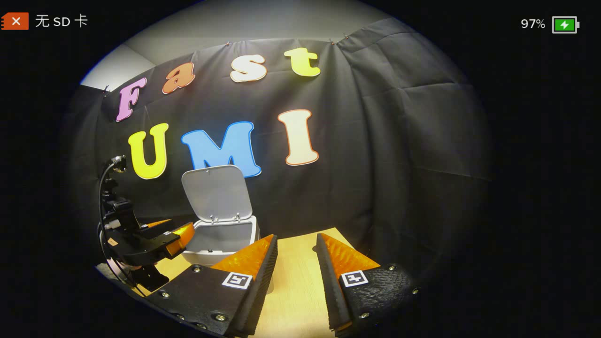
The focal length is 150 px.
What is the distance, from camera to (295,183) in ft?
2.359

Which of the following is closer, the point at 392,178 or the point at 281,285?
the point at 281,285

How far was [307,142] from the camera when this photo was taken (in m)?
0.703

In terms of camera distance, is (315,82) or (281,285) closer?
(281,285)

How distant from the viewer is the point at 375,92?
1.930 ft

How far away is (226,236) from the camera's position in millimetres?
395

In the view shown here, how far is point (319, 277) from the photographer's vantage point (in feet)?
1.298

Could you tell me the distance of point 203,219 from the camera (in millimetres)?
378

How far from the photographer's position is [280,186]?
0.703 meters

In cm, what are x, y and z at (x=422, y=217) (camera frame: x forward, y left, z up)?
(47.0, -55.1, -22.5)

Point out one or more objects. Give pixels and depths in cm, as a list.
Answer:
- bare wooden table (293, 281): 38.4 cm
- bin (220, 237): 38.9 cm

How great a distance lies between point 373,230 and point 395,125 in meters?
0.638

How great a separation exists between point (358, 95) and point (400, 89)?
27.4cm

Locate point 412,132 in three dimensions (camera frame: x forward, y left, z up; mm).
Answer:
(476, -478, 191)

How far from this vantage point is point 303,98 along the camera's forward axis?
26.14 inches

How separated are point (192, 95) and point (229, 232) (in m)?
0.725

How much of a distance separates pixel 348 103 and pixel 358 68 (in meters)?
0.300

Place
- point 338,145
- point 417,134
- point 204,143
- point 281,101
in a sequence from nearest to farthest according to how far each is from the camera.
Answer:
point 417,134 < point 204,143 < point 281,101 < point 338,145
